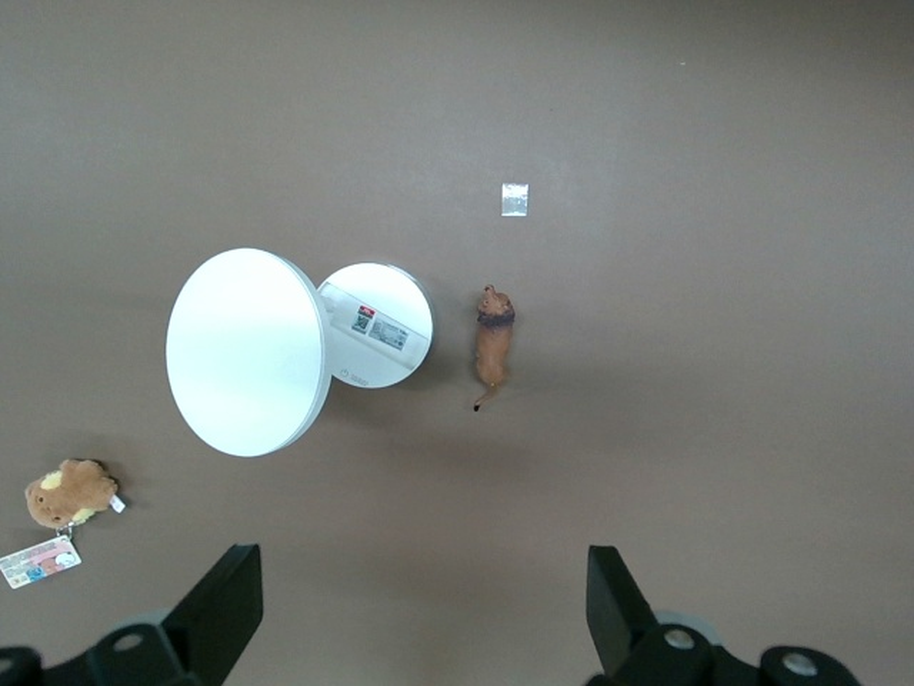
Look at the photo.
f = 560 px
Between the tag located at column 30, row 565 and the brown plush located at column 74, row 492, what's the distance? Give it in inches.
About 4.7 inches.
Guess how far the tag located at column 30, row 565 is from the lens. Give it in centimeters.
About 59.0 centimeters.
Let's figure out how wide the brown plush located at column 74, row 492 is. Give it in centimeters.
About 5.6 centimeters.
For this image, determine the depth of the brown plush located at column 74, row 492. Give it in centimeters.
About 55.4 centimeters.
